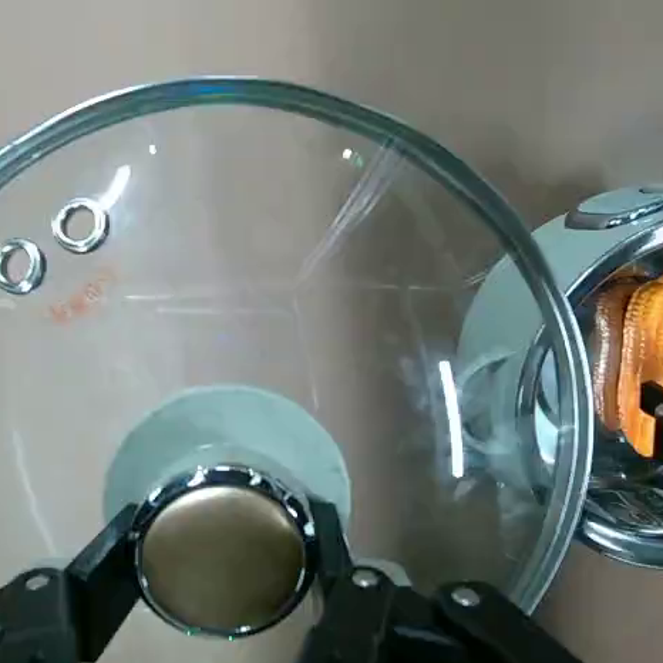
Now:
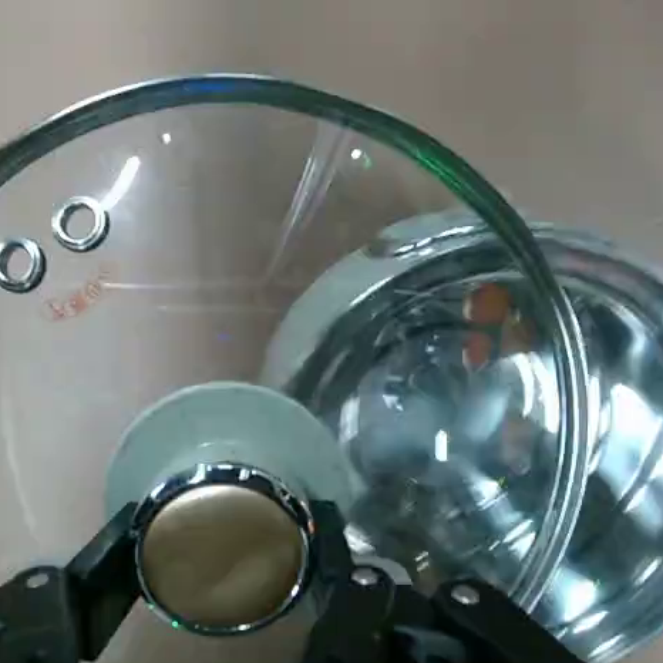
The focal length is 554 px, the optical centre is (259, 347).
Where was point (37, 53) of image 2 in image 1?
[266, 75]
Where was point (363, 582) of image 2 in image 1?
on the gripper
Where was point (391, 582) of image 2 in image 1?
on the gripper
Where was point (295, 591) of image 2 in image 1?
moved
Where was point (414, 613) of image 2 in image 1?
on the gripper
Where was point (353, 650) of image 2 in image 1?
on the gripper
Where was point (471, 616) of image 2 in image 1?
on the gripper
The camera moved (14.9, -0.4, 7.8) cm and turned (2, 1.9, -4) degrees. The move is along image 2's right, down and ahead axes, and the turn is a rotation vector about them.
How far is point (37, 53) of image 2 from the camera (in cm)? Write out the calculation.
Same point in image 1: (266, 75)
Lens distortion: small
With the camera's turn undone = (266, 75) rotated by (-2, -1.9, 4) degrees = (266, 99)
Disparity in x = 266 - 37 = 229 px
Pixels from centre = 266 - 259 = 7 px
Depth = (focal length * move right - pixels from centre * move ahead) / disparity = (554 * 14.9 - 7 * 7.8) / 229 = (8254.6 - 54.6) / 229 = 8200 / 229 = 35.8 cm
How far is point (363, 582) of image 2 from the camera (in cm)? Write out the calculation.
Same point in image 1: it moves with the camera, so can't triangulate
Estimated depth ~ 10.4 cm
